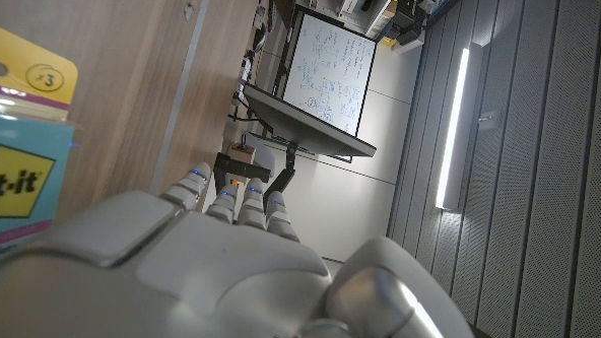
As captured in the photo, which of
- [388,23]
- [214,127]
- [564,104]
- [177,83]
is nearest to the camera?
[177,83]

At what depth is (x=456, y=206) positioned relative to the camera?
1.682m

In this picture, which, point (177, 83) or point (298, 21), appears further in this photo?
point (298, 21)

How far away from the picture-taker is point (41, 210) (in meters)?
0.105

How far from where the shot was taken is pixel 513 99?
147.1 cm

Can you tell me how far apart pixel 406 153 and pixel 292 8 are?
1.988 metres

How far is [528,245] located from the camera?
47.91 inches

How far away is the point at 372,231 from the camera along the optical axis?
2.398m

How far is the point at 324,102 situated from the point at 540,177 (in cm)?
146.8

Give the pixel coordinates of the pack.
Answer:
(12, 186)

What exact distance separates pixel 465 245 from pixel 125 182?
193.2 cm

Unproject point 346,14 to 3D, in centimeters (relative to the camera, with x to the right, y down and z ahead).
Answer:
(43.4, -133.9, 213.1)

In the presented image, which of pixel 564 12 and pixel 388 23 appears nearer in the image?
pixel 564 12

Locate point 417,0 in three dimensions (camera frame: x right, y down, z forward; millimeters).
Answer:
(1045, -1388, 2029)

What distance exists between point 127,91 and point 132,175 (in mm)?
72

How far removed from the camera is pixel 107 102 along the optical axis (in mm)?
153

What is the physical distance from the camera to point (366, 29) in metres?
2.107

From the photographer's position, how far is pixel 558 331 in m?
1.034
